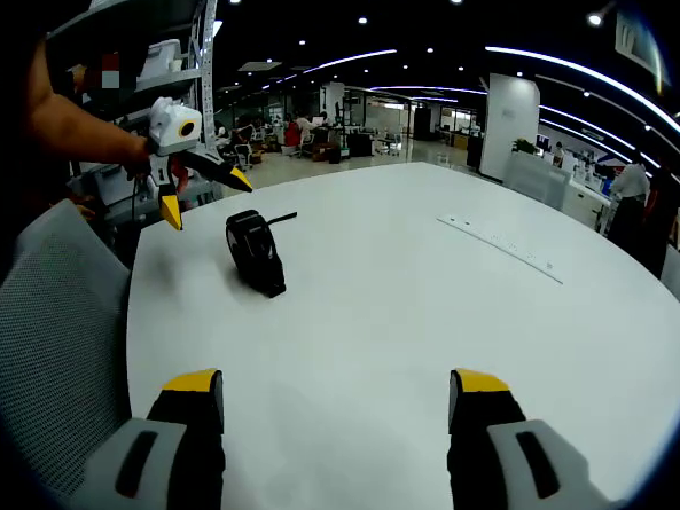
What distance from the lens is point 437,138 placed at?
17.502 ft

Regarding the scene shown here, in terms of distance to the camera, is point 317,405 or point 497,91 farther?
point 497,91

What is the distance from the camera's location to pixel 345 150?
4.387m

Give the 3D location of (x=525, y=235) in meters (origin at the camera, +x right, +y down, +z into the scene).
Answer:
(0.422, -0.047, 0.432)

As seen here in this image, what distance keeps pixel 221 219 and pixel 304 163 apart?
4214 mm

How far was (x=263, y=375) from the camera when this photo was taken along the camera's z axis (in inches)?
7.47

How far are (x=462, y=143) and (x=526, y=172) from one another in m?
4.877

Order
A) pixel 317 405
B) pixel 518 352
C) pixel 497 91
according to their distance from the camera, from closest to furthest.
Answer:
pixel 317 405, pixel 518 352, pixel 497 91

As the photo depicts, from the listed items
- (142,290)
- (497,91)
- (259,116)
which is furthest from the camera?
(259,116)

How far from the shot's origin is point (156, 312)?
0.243 metres

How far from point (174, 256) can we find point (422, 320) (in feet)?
1.324

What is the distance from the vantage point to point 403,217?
0.482 m

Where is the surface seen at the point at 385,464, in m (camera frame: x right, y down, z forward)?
(0.033, 0.149, 0.122)

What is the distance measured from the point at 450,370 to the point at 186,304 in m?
0.310

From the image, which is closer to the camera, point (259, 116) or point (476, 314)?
point (476, 314)

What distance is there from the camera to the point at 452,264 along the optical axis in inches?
13.27

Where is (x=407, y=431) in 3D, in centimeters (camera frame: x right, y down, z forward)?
(5.3, 13.5, 14.5)

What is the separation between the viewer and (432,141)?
5.418 metres

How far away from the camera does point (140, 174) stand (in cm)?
25.1

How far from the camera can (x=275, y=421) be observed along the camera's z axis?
6.03 inches

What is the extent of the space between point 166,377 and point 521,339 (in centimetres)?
38.1

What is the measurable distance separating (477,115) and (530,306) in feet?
20.341

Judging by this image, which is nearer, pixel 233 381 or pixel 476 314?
pixel 233 381
